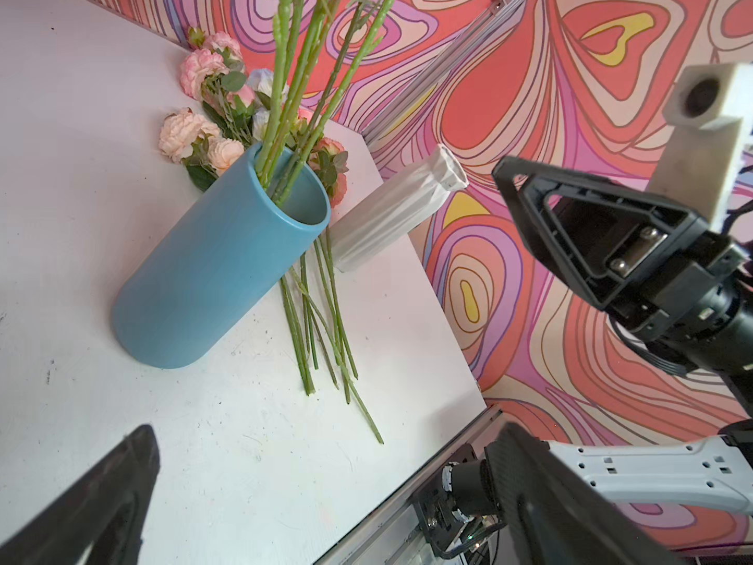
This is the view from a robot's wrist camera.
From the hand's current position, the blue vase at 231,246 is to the left.
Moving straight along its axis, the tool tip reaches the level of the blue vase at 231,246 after 141 mm.
